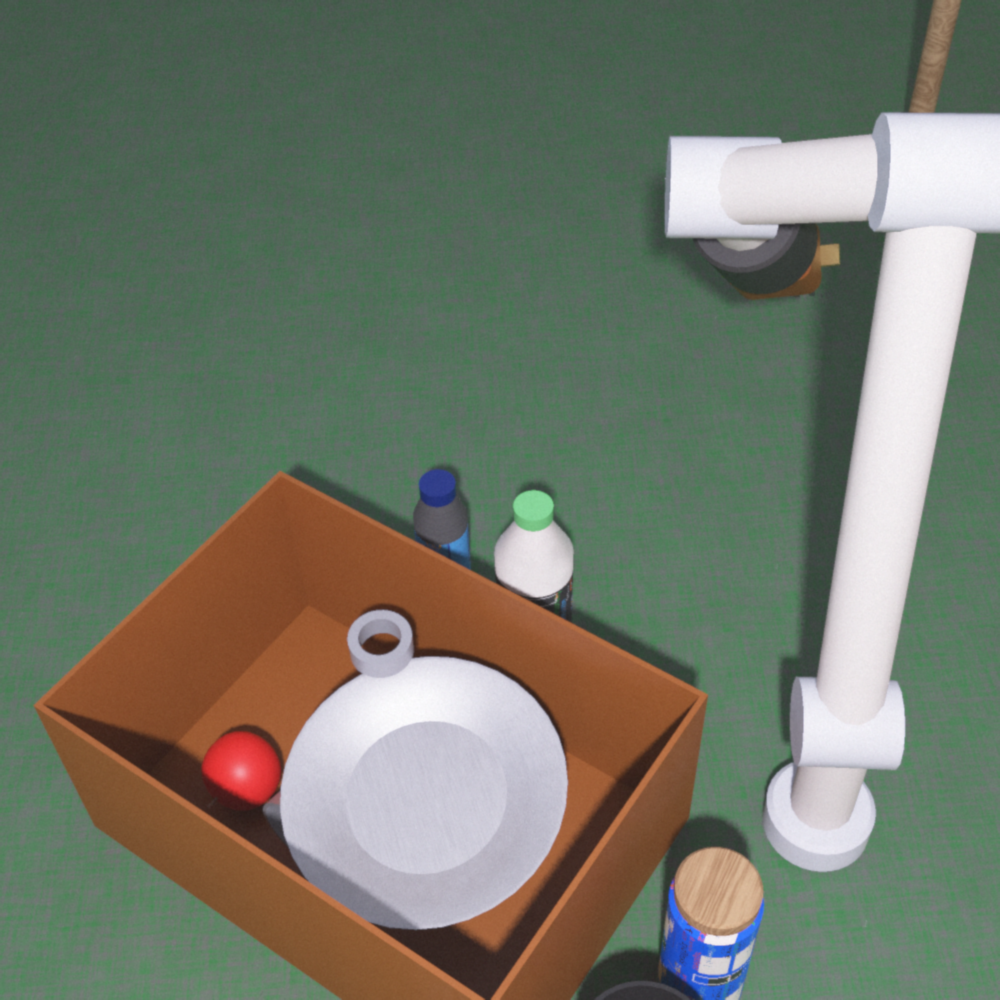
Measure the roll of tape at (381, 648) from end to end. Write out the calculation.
Physical span ≈ 5.1 cm
Edge pixels: (374, 611), (387, 676)
Span in the image = √((387 - 374)² + (676 - 611)²) = 66 px
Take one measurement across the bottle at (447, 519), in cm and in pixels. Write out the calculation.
Physical span ≈ 4.4 cm
Edge pixels: (413, 522), (466, 518)
Span in the image = √((466 - 413)² + (522 - 518)²) = 53 px
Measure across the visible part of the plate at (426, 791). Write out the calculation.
Physical span ≈ 20.1 cm
Edge pixels: (312, 715), (538, 866)
Span in the image = √((538 - 312)² + (866 - 715)²) = 272 px
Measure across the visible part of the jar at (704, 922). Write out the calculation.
Physical span ≈ 5.7 cm
Edge pixels: (666, 917), (757, 931)
Span in the image = √((757 - 666)² + (931 - 917)²) = 92 px
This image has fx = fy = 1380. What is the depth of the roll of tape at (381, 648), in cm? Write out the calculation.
Depth = focal length × physical span / span in the image = 1380 × 5.1 / 66 = 106.6 cm
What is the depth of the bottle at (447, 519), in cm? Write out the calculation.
Depth = focal length × physical span / span in the image = 1380 × 4.4 / 53 = 114.6 cm
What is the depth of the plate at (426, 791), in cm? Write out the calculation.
Depth = focal length × physical span / span in the image = 1380 × 20.1 / 272 = 102.0 cm
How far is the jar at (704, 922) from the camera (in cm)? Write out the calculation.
Depth = focal length × physical span / span in the image = 1380 × 5.7 / 92 = 85.5 cm
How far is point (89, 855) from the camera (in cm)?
105.6
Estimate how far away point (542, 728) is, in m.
0.99
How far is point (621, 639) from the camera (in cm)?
117.7
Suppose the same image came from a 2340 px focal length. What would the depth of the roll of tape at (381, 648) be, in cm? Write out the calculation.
Depth = focal length × physical span / span in the image = 2340 × 5.1 / 66 = 180.8 cm
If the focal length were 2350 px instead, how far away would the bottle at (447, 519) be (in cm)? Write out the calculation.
Depth = focal length × physical span / span in the image = 2350 × 4.4 / 53 = 195.1 cm
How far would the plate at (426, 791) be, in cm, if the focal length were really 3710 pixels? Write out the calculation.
Depth = focal length × physical span / span in the image = 3710 × 20.1 / 272 = 274.2 cm
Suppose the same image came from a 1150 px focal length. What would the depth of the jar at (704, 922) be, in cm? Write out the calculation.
Depth = focal length × physical span / span in the image = 1150 × 5.7 / 92 = 71.2 cm
